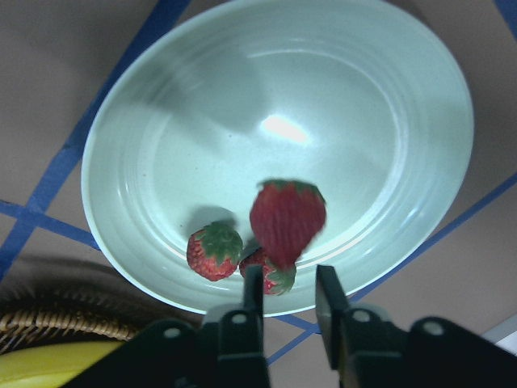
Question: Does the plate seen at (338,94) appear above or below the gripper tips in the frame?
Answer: Above.

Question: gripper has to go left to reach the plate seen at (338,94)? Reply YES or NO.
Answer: NO.

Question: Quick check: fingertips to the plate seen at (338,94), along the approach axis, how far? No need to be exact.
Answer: 4 cm.

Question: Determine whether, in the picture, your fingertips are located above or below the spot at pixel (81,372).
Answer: Above.

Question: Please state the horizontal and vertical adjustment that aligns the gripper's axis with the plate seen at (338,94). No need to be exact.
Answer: 2 cm to the right / 8 cm up.

